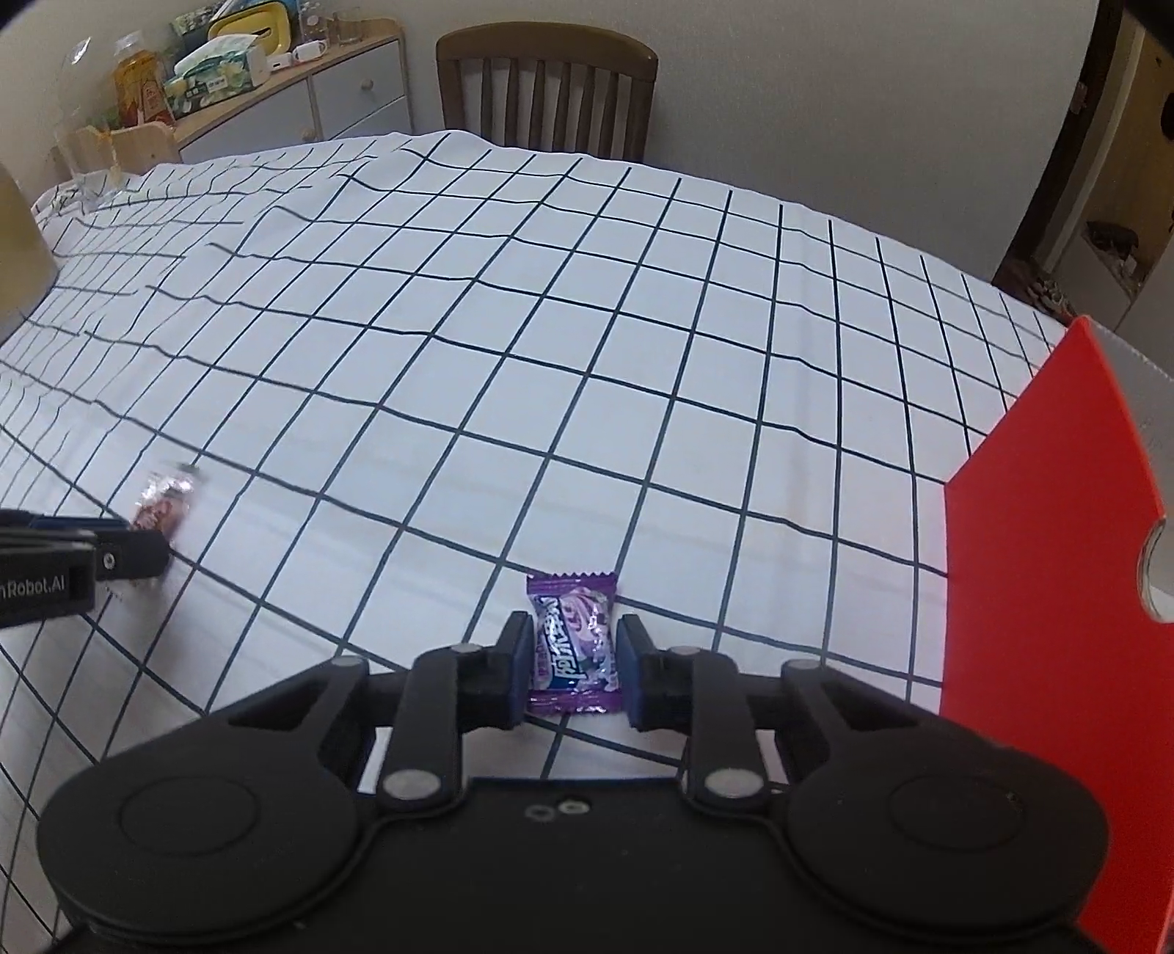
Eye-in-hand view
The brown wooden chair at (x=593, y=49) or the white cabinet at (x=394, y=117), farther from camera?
white cabinet
